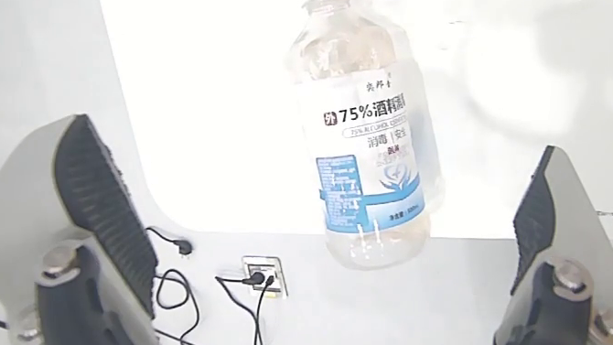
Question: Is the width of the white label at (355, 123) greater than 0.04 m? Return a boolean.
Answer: True

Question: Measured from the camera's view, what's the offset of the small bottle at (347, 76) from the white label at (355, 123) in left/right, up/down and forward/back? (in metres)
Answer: 0.005 left, 0.026 up, 0.003 back

